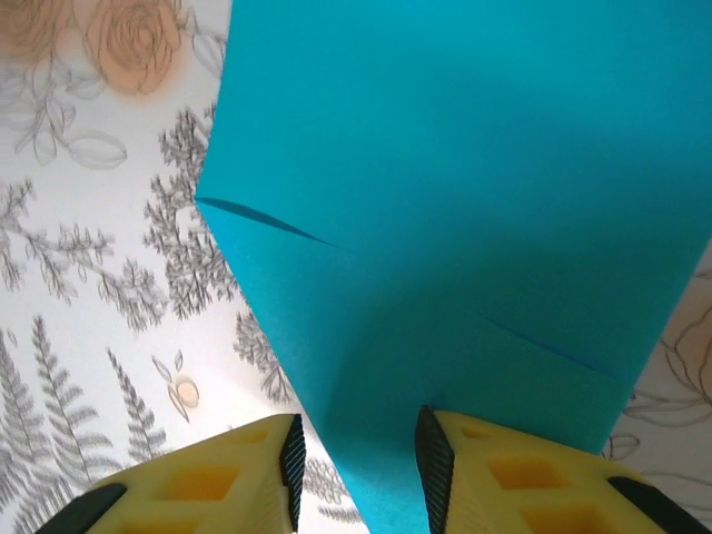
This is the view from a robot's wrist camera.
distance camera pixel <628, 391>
About 7.8 centimetres.
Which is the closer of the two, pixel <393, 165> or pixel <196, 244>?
Pixel <393, 165>.
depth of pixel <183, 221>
About 10.7 centimetres.
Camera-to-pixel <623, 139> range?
About 7.1 centimetres.
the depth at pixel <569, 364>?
About 7.9 centimetres.
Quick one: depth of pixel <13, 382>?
About 13.9 centimetres.
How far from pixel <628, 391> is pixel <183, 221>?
About 10.3 centimetres.
